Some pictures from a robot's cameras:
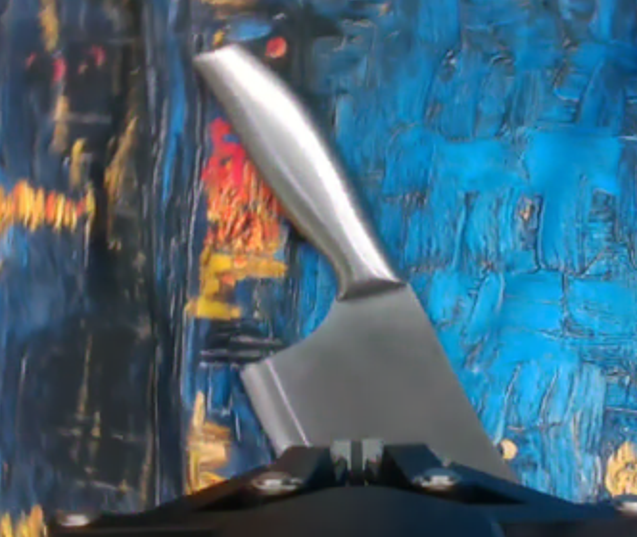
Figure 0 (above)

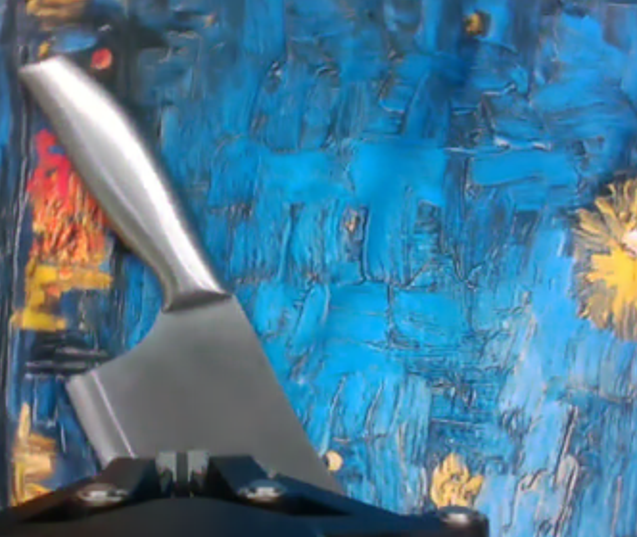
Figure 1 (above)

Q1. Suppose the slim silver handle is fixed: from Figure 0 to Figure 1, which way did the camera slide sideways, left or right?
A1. right

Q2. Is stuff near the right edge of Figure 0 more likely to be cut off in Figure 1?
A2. no

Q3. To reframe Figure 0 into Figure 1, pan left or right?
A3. right

